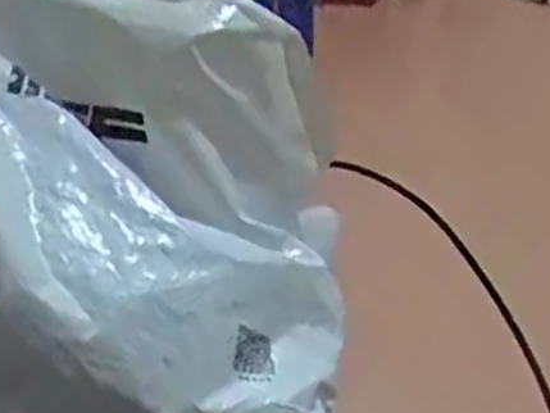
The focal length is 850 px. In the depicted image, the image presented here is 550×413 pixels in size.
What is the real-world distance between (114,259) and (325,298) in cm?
13.8

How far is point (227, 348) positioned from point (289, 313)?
0.052 m

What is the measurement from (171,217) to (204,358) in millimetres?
85

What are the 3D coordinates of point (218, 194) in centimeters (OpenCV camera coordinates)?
(-3.4, -0.7, 52.9)

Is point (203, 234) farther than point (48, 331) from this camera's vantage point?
Yes

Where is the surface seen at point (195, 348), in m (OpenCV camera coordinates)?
(-0.042, 0.075, 0.451)

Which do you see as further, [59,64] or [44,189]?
[59,64]

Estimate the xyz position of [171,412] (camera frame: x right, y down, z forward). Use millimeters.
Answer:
(-53, 105, 430)

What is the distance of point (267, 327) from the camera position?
0.485 m

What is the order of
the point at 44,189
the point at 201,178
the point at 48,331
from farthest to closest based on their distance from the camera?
the point at 201,178
the point at 44,189
the point at 48,331

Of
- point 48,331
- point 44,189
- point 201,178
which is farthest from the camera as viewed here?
point 201,178

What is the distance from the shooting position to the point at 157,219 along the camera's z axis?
0.485 meters

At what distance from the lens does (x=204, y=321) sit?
0.459 metres

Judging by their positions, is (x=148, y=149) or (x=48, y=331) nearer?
(x=48, y=331)

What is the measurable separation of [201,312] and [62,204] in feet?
0.316

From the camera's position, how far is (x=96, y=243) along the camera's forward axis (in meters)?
0.463

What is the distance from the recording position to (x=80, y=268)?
44.7 cm

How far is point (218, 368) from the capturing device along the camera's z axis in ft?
1.480

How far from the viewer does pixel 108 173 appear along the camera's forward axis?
502mm

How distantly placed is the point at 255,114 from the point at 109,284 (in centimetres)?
16.5

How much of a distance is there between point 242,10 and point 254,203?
123mm

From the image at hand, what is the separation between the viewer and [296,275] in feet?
1.689

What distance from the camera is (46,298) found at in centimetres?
43.1
